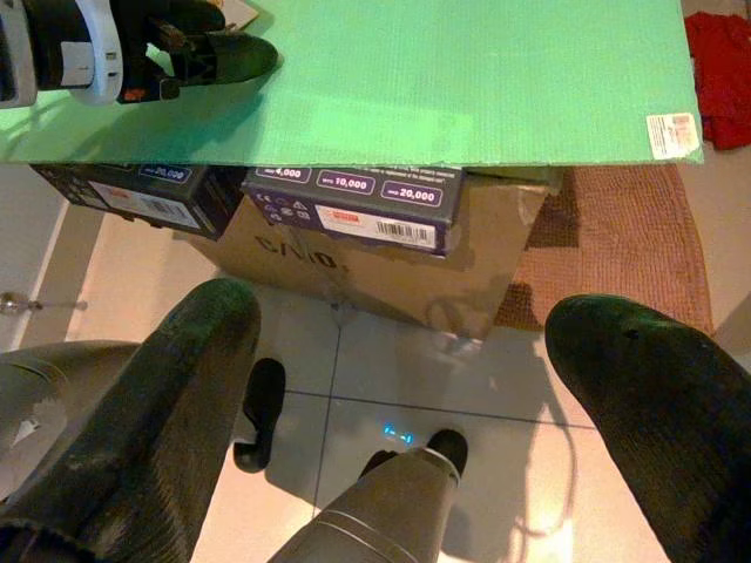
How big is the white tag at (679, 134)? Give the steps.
True size ≈ 2.4 cm
Endpoints: (650, 138), (696, 133)
Apparent size = sqrt((696 - 650)^2 + (138 - 133)^2) = 46 px
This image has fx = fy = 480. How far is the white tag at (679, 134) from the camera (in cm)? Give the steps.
Depth = focal length * true size / apparent size = 480 * 2.4 / 46 = 25.0 cm
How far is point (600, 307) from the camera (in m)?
0.088
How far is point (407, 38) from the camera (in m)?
0.304
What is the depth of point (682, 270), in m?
0.728
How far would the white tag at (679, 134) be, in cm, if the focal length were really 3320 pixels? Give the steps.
Depth = focal length * true size / apparent size = 3320 * 2.4 / 46 = 173.2 cm
